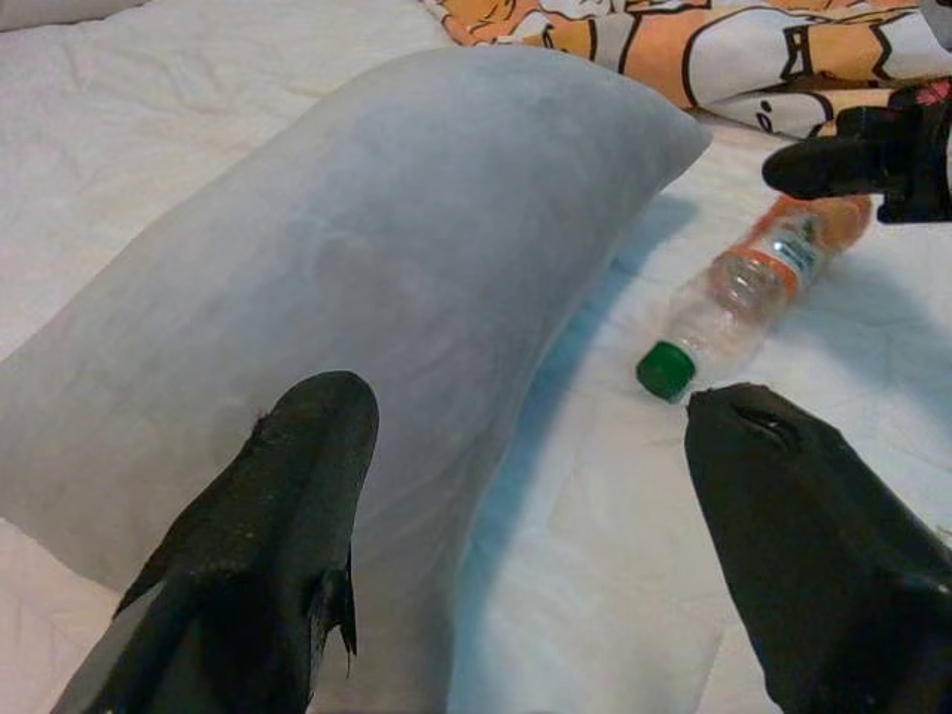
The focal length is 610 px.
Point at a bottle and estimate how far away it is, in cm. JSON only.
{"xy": [725, 308], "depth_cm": 37.4}
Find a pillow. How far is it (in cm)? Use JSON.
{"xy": [411, 241], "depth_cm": 23.6}
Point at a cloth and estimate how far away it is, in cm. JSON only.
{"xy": [778, 67], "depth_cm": 47.7}
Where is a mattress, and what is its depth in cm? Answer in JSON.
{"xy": [597, 609], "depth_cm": 28.2}
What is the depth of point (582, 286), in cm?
29.8
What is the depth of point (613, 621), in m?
0.279
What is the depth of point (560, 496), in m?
0.313
